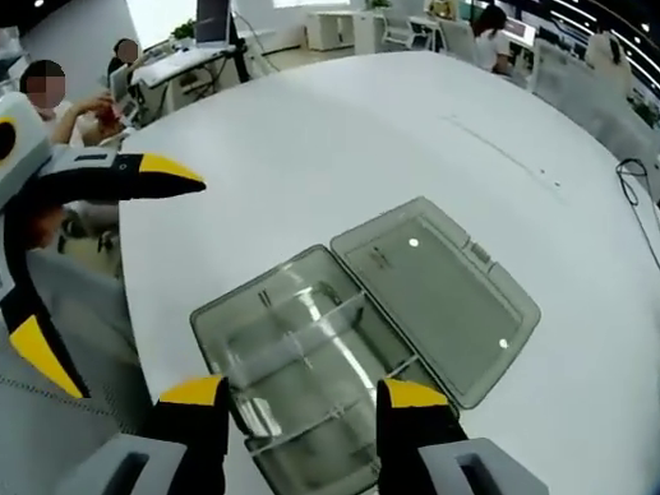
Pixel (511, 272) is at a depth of two hundred thirty-three millimetres.
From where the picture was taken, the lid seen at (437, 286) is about two hundred millimetres away.
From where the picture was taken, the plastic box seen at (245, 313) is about two hundred five millimetres away.
